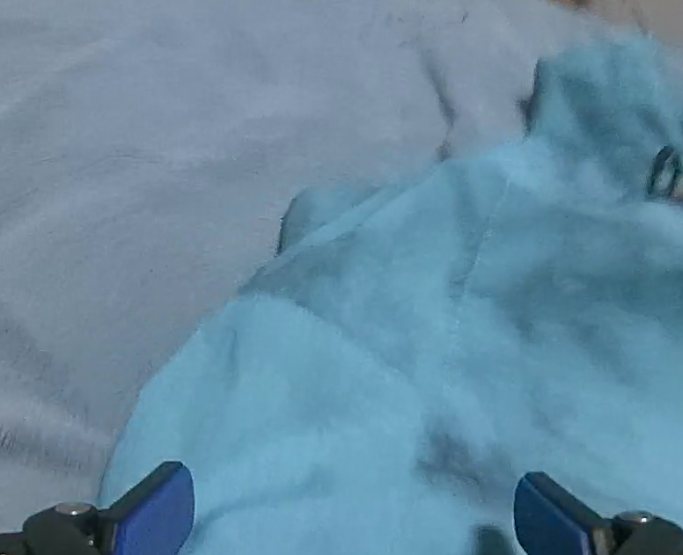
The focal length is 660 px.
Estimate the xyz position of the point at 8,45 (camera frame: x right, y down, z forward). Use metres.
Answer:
(-0.240, -0.173, 0.409)

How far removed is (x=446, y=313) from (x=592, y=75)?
31.5 centimetres

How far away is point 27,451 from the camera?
7.12 inches

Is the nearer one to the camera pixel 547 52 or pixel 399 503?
pixel 399 503

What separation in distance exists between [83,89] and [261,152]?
0.421 feet

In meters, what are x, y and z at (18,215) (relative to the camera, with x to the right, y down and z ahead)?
(-0.146, -0.030, 0.270)

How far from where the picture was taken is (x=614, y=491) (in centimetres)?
21.1

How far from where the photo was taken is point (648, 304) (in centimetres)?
25.2

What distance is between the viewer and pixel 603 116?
17.51 inches

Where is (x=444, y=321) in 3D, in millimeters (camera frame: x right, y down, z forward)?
(39, 17, 246)

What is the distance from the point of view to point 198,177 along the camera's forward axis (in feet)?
1.080

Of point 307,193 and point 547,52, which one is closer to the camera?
point 307,193

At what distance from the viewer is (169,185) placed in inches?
12.51

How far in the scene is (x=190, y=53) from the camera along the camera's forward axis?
44.2 centimetres

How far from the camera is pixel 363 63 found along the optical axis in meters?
0.483

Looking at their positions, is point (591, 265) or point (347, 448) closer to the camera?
point (347, 448)

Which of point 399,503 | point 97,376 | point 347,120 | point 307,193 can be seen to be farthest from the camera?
point 347,120

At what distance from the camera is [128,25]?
46.5cm

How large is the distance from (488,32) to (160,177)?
1.355 feet

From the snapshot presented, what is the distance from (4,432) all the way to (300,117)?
0.902ft

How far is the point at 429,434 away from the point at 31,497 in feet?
0.403

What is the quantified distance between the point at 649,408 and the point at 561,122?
279mm

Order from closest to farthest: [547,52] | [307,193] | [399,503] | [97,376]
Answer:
[399,503], [97,376], [307,193], [547,52]
